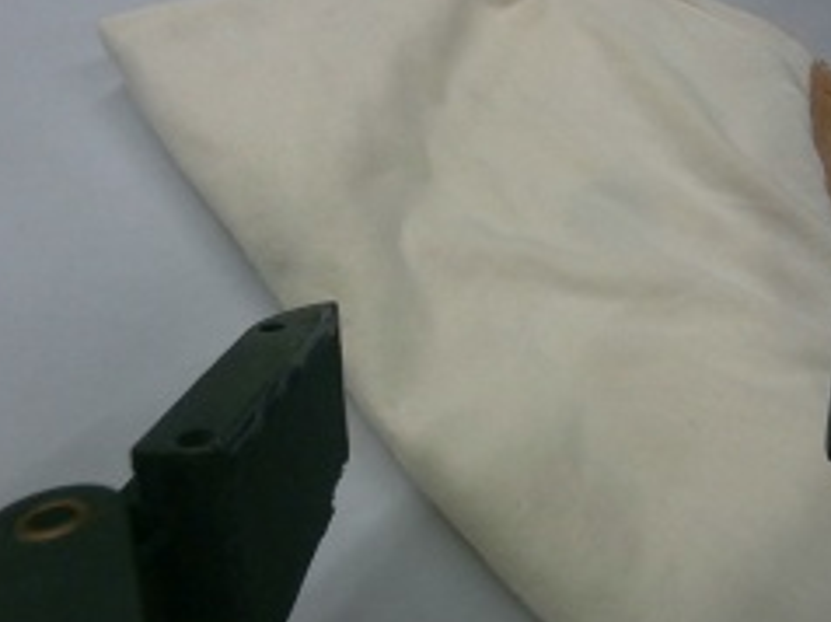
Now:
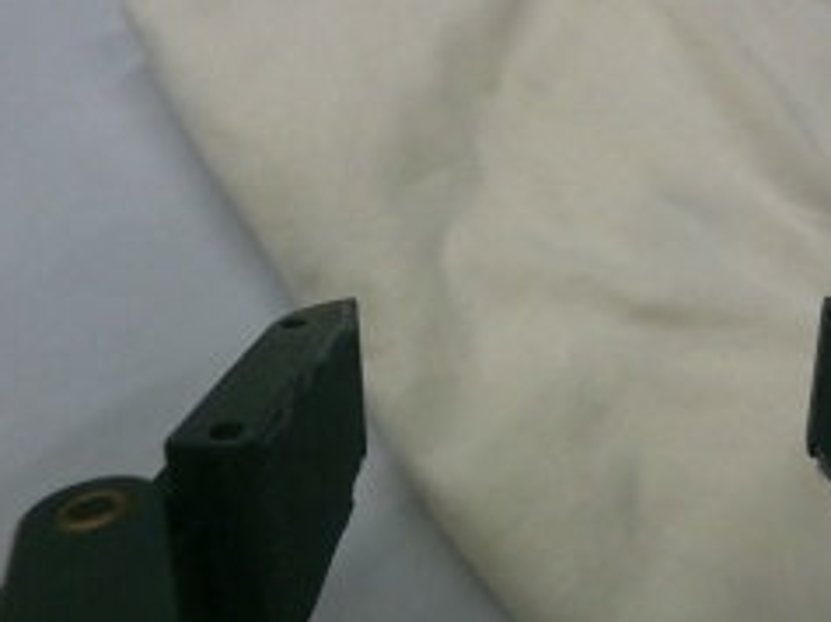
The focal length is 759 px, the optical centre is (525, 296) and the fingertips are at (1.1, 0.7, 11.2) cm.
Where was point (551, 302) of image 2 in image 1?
[501, 280]
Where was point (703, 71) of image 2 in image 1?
[628, 81]
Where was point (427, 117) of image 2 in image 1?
[383, 122]
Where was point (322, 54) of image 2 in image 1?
[286, 70]
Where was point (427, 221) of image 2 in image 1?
[386, 210]
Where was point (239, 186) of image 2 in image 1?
[213, 186]
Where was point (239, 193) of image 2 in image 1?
[213, 193]
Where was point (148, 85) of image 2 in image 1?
[126, 104]
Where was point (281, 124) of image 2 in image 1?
[250, 130]
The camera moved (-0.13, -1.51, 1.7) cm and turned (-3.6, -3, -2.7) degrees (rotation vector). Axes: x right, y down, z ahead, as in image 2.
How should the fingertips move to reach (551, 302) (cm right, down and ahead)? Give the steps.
Match in image 1: (501, 280)
Lens distortion: small
With the camera's turn undone = (501, 280) rotated by (3.6, 3, 2.7) degrees = (543, 232)
Parallax in y = 232 - 302 = -70 px
Pixels from centre = 232 - 296 = -64 px
Depth = (focal length × move down - pixels from centre × move ahead) / parallax = (759 × (-1.51) - (-64) × 1.7) / (-70) = (-1146.09 - (-108.8)) / (-70) = -1037.29 / (-70) = 14.8 cm
Right of the camera = (x - centre x) × depth / focal length = (551 - 525) × 14.8 / 759 = 0.5 cm
Down from the camera = (y - centre y) × depth / focal length = (302 - 296) × 14.8 / 759 = 0.1 cm
From the fingertips = (right, down, depth) - fingertips = (0.5, 0.1, 14.8) - (1.1, 0.7, 11.2) = (-0.6, -0.6, 3.6) cm
If I closed now, would that point be between the fingertips? no
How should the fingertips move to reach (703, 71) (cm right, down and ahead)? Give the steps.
Match in image 1: (628, 81)
Lens distortion: small
With the camera's turn undone = (628, 81) rotated by (3.6, 3, 2.7) degrees = (683, 33)
Parallax in y = 33 - 71 = -38 px
Pixels from centre = 33 - 296 = -263 px
Depth = (focal length × move down - pixels from centre × move ahead) / parallax = (759 × (-1.51) - (-263) × 1.7) / (-38) = (-1146.09 - (-447.1)) / (-38) = -698.99 / (-38) = 18.4 cm
Right of the camera = (x - centre x) × depth / focal length = (703 - 525) × 18.4 / 759 = 4.3 cm
Down from the camera = (y - centre y) × depth / focal length = (71 - 296) × 18.4 / 759 = -5.5 cm
From the fingertips = (right, down, depth) - fingertips = (4.3, -5.5, 18.4) - (1.1, 0.7, 11.2) = (3.2, -6.2, 7.2) cm
If I closed now, would that point be between the fingertips? no
